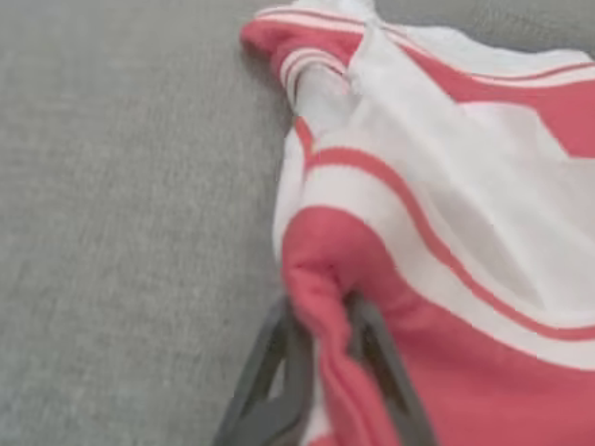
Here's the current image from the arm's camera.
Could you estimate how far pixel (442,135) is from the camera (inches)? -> It's 6.8 in away.
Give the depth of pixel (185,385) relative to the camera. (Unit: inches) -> Maybe 5.0 in.
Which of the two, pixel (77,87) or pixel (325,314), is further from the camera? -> Probably pixel (77,87).
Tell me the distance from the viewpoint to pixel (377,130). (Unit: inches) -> Somewhere near 6.6 in.
